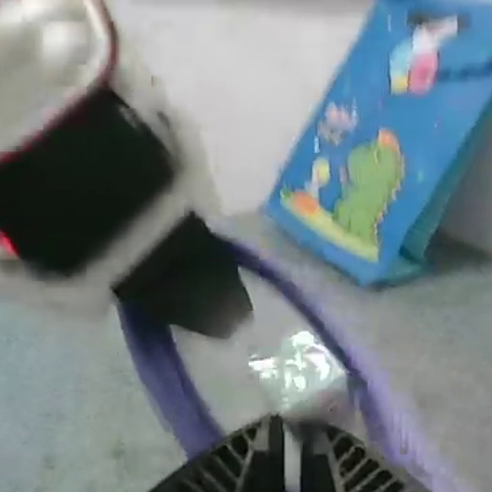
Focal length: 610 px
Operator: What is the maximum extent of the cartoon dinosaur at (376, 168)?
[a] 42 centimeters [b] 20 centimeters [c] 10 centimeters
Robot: c
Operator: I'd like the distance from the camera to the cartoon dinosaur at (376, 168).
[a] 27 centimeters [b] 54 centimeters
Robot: b
